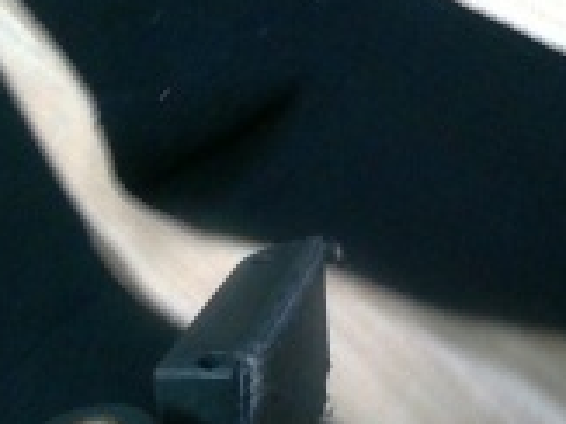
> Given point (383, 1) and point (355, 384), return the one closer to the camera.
Closer: point (355, 384)
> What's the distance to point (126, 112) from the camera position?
19.8 centimeters, roughly.
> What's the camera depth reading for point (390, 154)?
17.3 centimeters.
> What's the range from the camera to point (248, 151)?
Roughly 18.5 centimeters.
